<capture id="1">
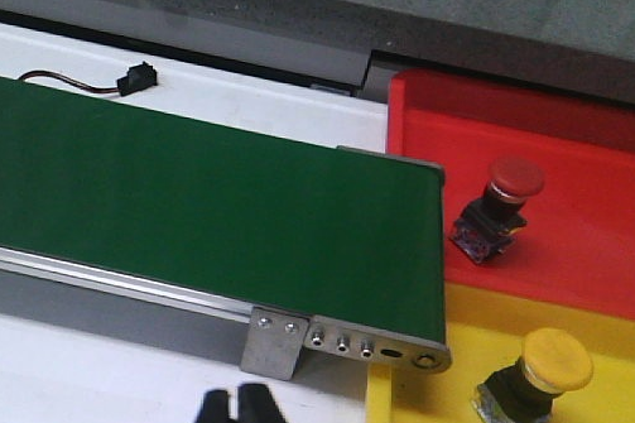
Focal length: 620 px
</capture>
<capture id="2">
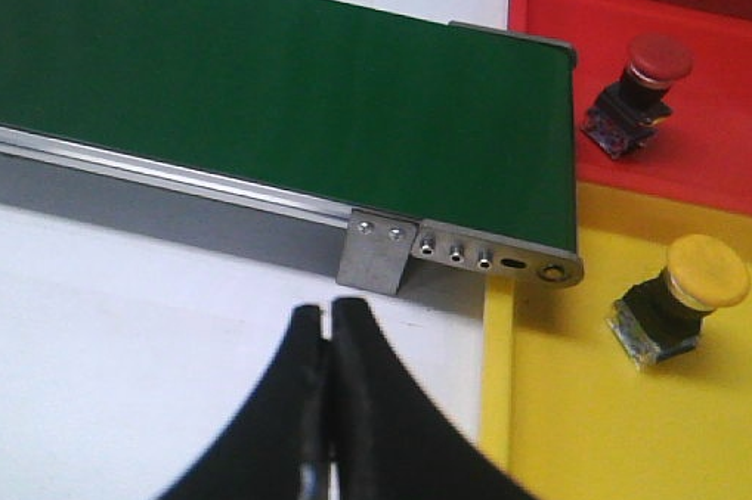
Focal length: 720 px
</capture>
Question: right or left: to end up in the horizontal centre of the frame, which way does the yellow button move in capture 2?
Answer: left

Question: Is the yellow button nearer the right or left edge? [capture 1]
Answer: right

